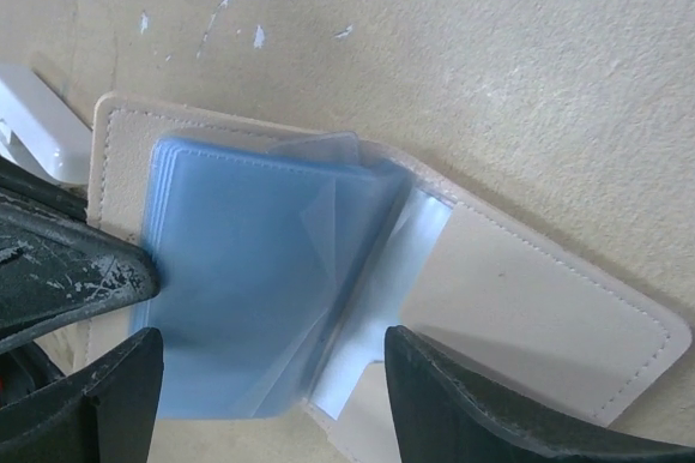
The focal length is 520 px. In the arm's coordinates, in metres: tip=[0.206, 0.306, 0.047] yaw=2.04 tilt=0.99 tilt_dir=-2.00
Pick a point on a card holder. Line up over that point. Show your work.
Card holder: pixel (573, 337)
Where the gripper would land: (303, 327)
Gap right in the image ≈ 0.069 m
Gap up in the image ≈ 0.006 m
Image right, in the arm's axes = (cos(yaw), sin(yaw)) = (cos(2.04), sin(2.04)) = (-0.452, 0.892)
Image up, in the arm's axes = (-sin(yaw), cos(yaw)) = (-0.892, -0.452)
Move = gap right × image right + gap up × image up = 0.069 × (-0.452, 0.892) + 0.006 × (-0.892, -0.452) = (-0.037, 0.059) m
Target = tip + move = (0.206, 0.306) + (-0.037, 0.059) = (0.169, 0.365) m
Distance to move = √((-0.037)² + 0.059²) = 0.070 m
Already lined up (within 0.02 m)? 0.070 ≥ 0.02, so no
